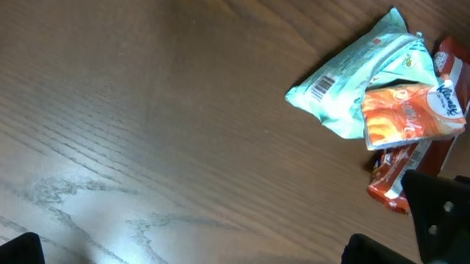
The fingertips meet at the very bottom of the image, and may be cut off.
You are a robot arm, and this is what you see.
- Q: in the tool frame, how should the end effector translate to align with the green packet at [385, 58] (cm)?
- Right 15.8 cm; up 1.5 cm.
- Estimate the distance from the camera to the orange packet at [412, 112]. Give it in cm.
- Roughly 27.1 cm.
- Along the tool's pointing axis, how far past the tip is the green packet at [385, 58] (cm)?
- Roughly 19.3 cm.
